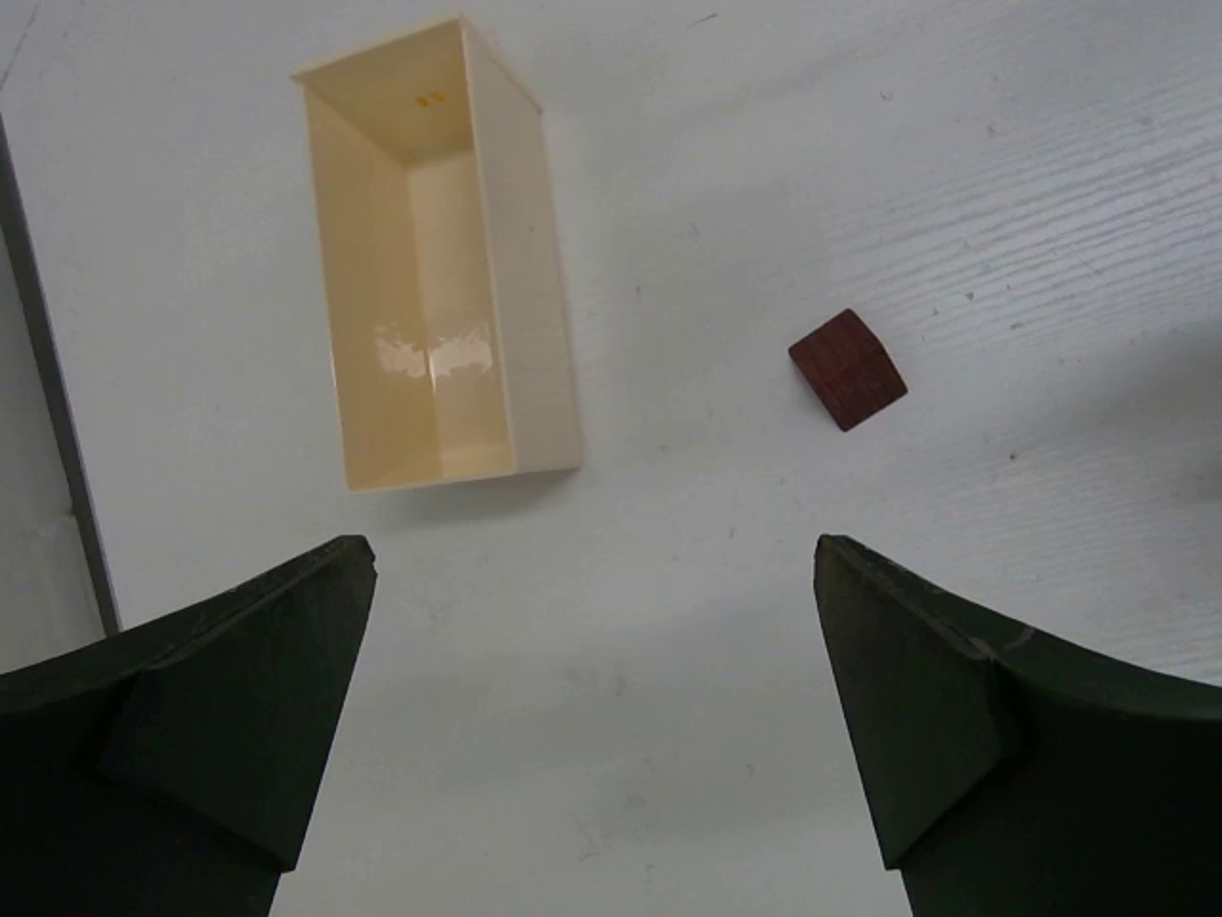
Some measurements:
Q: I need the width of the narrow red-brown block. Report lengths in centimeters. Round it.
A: 3
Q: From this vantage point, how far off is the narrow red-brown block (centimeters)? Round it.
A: 28
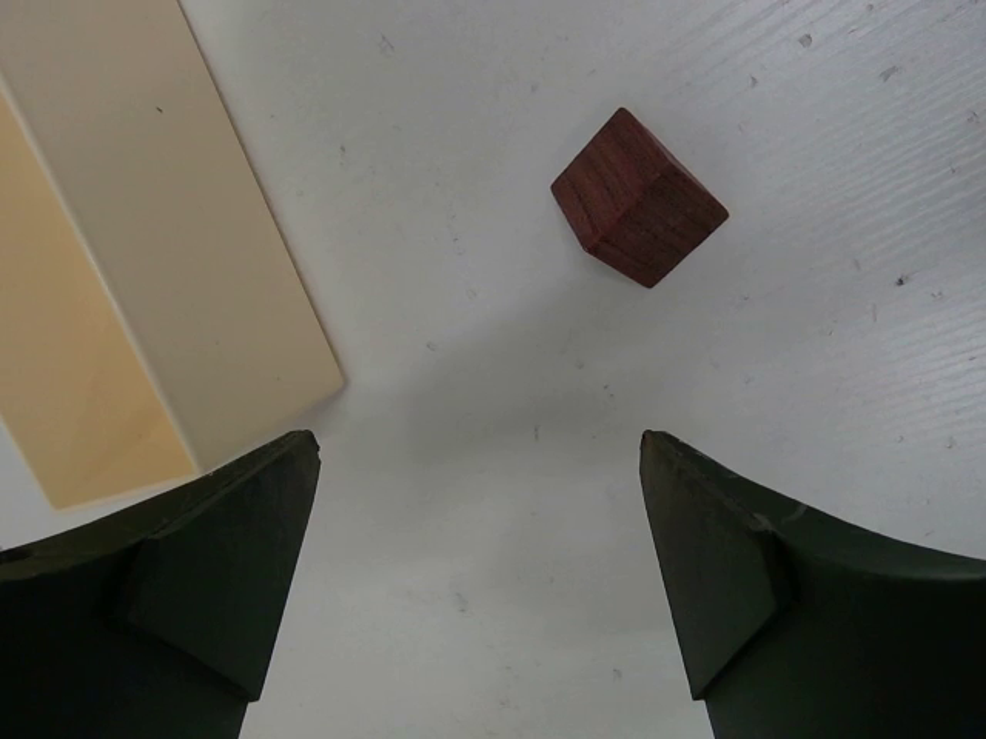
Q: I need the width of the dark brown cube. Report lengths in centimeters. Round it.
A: 4
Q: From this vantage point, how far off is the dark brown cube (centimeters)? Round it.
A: 15
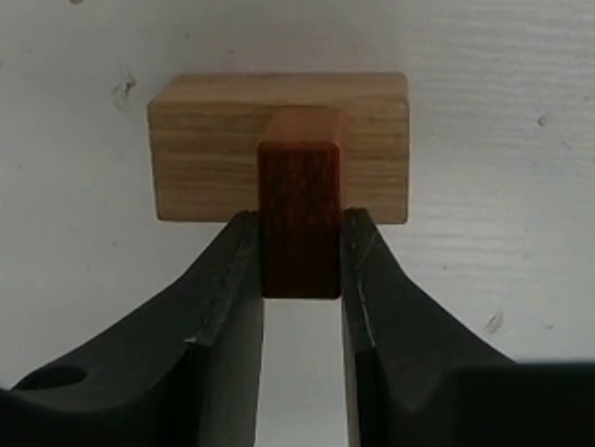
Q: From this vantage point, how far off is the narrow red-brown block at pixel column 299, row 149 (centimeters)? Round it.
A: 13
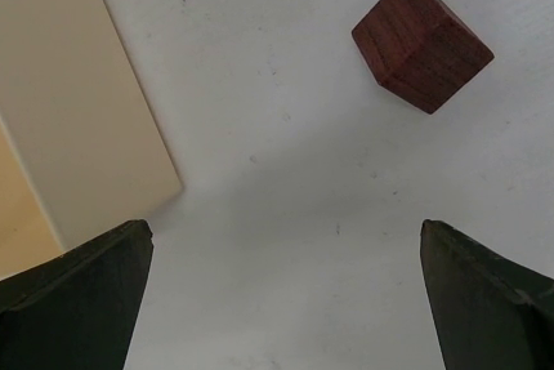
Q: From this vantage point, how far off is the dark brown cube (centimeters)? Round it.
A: 16
